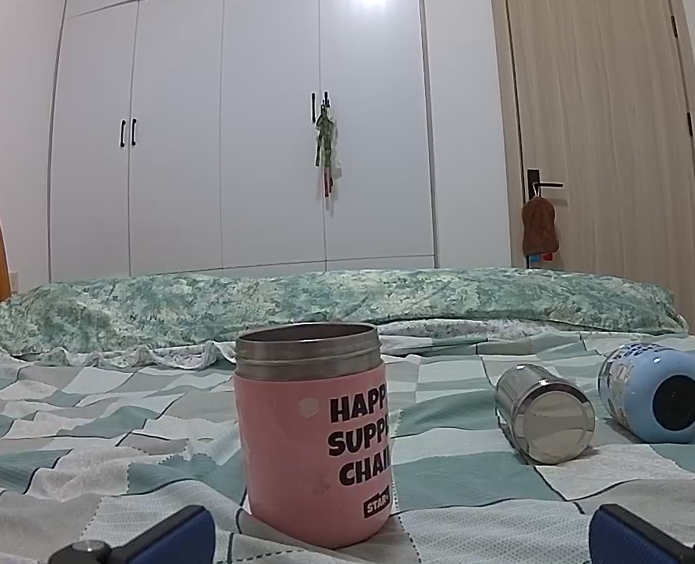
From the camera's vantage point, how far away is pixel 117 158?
2.484 m

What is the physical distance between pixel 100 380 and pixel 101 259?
169.6cm

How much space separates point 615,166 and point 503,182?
19.82 inches

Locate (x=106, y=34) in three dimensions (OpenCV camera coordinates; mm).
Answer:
(-1179, -1229, 2515)

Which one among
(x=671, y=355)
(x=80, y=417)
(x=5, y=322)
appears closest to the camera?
(x=671, y=355)

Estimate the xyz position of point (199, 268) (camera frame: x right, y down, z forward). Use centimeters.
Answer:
(-62.2, -6.6, 242.7)

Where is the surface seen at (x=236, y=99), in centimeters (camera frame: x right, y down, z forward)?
(-48.5, -79.5, 243.6)

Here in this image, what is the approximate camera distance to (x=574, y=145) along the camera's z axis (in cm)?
231.0

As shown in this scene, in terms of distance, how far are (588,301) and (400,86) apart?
5.044ft

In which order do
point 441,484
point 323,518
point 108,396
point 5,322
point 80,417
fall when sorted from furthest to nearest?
point 5,322
point 108,396
point 80,417
point 441,484
point 323,518

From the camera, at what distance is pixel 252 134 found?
2.424 m

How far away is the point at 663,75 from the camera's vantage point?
2281 millimetres

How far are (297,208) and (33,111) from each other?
4.472 feet

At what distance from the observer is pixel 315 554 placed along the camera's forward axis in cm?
24.6

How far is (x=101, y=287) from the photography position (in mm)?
1391

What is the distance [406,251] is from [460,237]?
22.3 centimetres

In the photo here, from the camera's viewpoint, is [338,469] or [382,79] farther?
[382,79]

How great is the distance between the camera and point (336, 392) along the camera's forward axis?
0.927 ft

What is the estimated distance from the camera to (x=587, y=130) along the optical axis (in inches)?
90.83

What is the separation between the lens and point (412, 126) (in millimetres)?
2367

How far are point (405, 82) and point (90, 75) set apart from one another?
1483 mm

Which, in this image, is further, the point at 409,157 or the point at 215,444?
the point at 409,157
